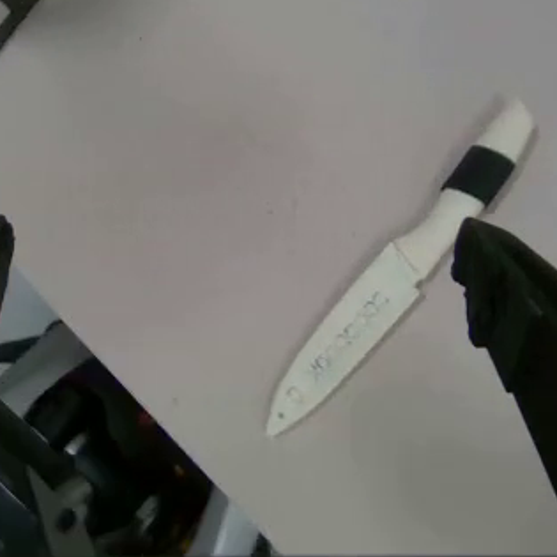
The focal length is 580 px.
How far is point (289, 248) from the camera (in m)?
0.297
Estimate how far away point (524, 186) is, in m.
0.266
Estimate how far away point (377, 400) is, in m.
0.276
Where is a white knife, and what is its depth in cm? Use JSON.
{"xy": [382, 294], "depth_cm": 27.8}
